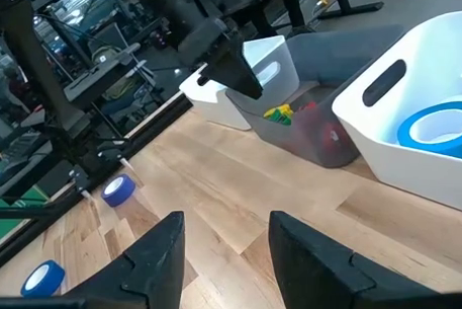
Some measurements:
**For alignment with the grey bin at [332, 55], how should the TCP move sideways and vertically in the tool frame (mm)?**
Right by 161 mm; up by 44 mm

**fingertips—the white bin at [458, 54] distance (mm)?**
299 mm

**Would lining up on the blue tape roll at [444, 131] mean heading right?**
Yes

**The blue tape roll at [444, 131] — depth (mm)?**
262 mm

